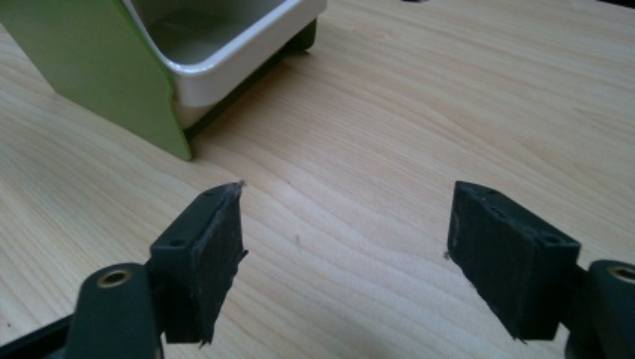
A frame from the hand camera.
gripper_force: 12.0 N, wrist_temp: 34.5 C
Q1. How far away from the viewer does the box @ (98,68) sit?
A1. About 173 millimeters from the camera.

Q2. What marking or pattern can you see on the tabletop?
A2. It has a light wood-grain pattern with fine streaks.

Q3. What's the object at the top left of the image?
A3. A white plastic bin in a green holder

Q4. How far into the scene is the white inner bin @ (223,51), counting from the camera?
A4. Roughly 154 millimeters.

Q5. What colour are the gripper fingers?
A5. Black

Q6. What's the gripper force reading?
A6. 12.0 N

